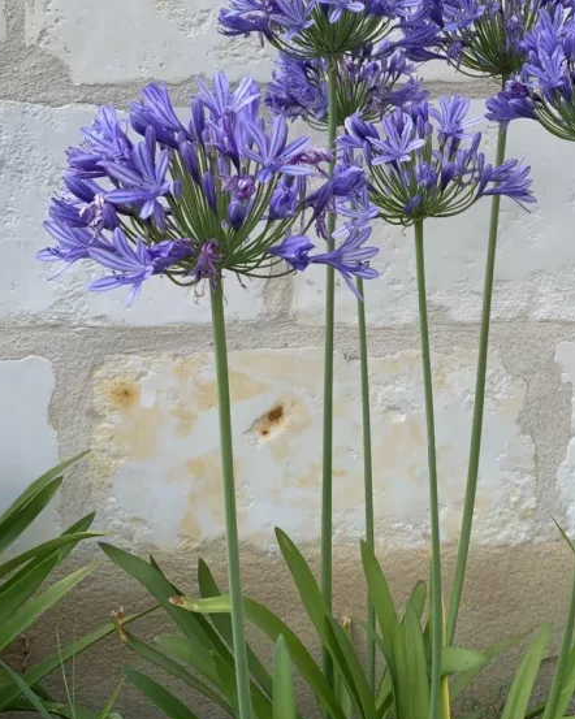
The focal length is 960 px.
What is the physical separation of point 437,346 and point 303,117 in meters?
0.45

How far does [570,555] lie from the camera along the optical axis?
1382 mm

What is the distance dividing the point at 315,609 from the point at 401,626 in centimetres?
10

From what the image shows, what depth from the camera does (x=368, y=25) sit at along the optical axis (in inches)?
34.9

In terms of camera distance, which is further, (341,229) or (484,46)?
(484,46)

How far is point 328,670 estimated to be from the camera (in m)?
1.15

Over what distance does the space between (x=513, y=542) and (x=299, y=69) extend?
0.76m

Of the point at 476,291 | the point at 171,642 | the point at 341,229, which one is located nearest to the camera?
the point at 341,229

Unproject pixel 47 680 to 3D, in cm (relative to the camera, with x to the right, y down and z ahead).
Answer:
(-33, 44, 141)

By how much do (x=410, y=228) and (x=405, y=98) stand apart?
0.34m

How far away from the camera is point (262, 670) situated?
4.00 feet

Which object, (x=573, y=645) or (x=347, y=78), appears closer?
(x=347, y=78)

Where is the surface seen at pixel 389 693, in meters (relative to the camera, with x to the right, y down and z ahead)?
(0.12, 0.39, 1.17)

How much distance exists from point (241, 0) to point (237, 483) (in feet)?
2.26

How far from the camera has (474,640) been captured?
140 centimetres

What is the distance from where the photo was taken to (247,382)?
1.35m

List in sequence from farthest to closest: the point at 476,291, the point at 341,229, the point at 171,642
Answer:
the point at 476,291
the point at 171,642
the point at 341,229

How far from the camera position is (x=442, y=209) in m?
0.89

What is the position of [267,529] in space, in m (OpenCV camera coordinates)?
(-0.03, 0.24, 1.38)

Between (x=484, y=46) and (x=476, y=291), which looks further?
(x=476, y=291)

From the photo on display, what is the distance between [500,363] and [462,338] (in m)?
0.06

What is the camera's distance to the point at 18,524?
1.31m

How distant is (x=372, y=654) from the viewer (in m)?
1.17
